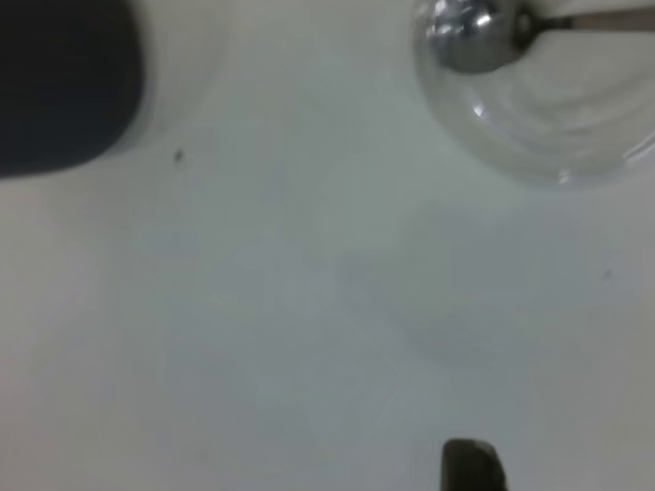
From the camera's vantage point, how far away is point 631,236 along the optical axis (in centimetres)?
24.0

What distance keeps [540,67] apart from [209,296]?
181 millimetres

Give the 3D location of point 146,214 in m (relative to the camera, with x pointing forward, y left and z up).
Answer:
(0.374, 0.082, 0.014)

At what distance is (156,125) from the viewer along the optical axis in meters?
0.354

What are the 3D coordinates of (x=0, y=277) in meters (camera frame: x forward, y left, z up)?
(0.469, 0.186, -0.019)

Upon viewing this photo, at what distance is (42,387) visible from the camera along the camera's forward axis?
47.4 centimetres

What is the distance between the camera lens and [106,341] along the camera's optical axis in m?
0.421

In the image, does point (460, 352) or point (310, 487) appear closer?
point (460, 352)

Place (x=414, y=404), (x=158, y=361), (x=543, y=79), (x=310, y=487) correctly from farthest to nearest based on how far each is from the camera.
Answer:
(x=158, y=361) > (x=310, y=487) > (x=414, y=404) > (x=543, y=79)

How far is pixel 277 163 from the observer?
1.043 ft

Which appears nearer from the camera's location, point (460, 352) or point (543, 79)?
point (543, 79)

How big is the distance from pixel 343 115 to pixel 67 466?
0.305 metres

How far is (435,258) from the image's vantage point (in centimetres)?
28.4

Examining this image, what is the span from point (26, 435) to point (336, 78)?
0.333 metres

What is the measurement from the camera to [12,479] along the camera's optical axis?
1.746 ft

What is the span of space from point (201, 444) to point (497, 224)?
204 mm

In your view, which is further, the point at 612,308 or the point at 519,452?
the point at 519,452

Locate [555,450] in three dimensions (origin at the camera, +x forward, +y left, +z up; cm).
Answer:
(27.4, -7.7, -6.9)

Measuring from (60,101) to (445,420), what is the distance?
18.5cm

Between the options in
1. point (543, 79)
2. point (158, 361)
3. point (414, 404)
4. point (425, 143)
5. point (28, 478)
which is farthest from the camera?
point (28, 478)

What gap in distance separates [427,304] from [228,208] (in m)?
0.099

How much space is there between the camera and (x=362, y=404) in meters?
0.323

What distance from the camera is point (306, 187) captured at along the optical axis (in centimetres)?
31.2
